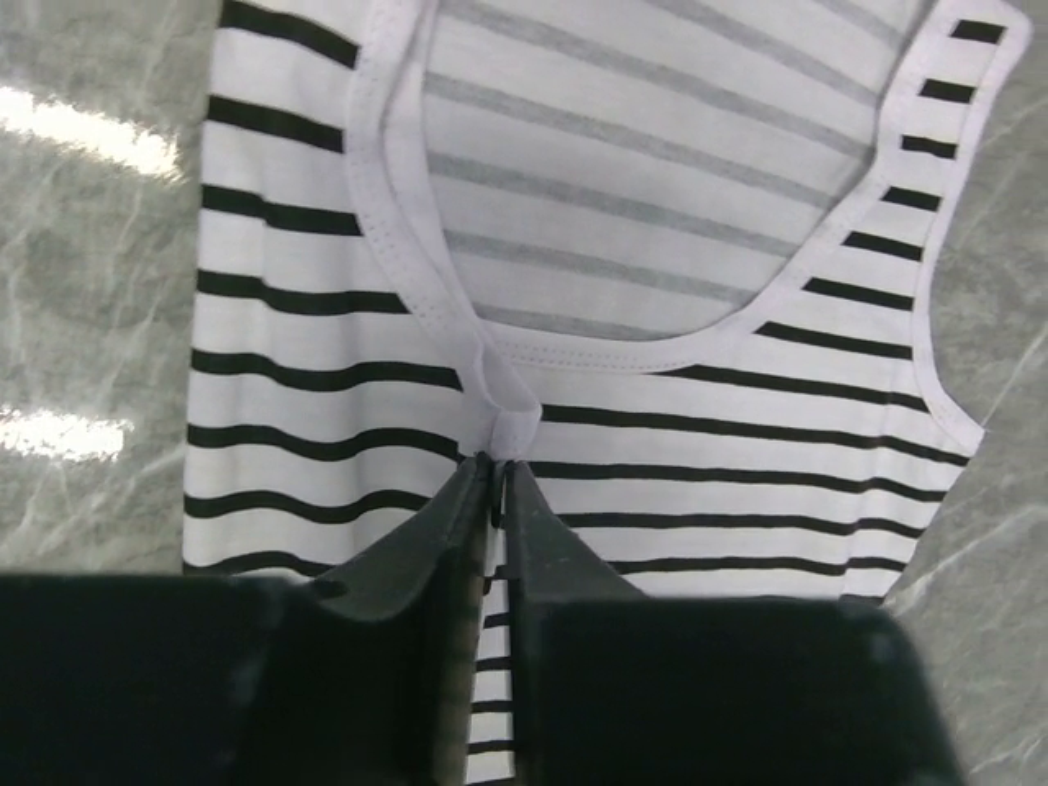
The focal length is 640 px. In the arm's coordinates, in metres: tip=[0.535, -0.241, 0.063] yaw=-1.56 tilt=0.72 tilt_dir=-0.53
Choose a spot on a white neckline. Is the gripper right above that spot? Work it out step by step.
White neckline: at (423, 274)
Going straight down, the gripper lands at: (444, 421)
Offset right in the picture ≈ -0.006 m
Offset up in the picture ≈ 0.043 m
Picture right, in the arm's axes = (cos(yaw), sin(yaw)) = (cos(-1.56), sin(-1.56)) = (0.011, -1.000)
Picture up, in the arm's axes = (-sin(yaw), cos(yaw)) = (1.000, 0.011)
Move = offset right × picture right + offset up × picture up = -0.006 × (0.011, -1.000) + 0.043 × (1.000, 0.011) = (0.043, 0.006) m
Target = tip + move = (0.535, -0.241) + (0.043, 0.006) = (0.578, -0.235) m
Length of the move = √(0.043² + 0.006²) = 0.043 m
Lined up (within 0.02 m)? 0.043 ≥ 0.02, so no
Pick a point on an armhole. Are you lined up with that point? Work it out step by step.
Armhole: at (958, 424)
Going straight down, the gripper lands at: (444, 421)
Offset right in the picture ≈ 0.230 m
Offset up in the picture ≈ -0.028 m
Picture right, in the arm's axes = (cos(yaw), sin(yaw)) = (cos(-1.56), sin(-1.56)) = (0.011, -1.000)
Picture up, in the arm's axes = (-sin(yaw), cos(yaw)) = (1.000, 0.011)
Move = offset right × picture right + offset up × picture up = 0.230 × (0.011, -1.000) + (-0.028) × (1.000, 0.011) = (-0.025, -0.230) m
Target = tip + move = (0.535, -0.241) + (-0.025, -0.230) = (0.510, -0.471) m
Length of the move = √((-0.025)² + (-0.230)²) = 0.231 m
Lined up (within 0.02 m)? 0.231 ≥ 0.02, so no
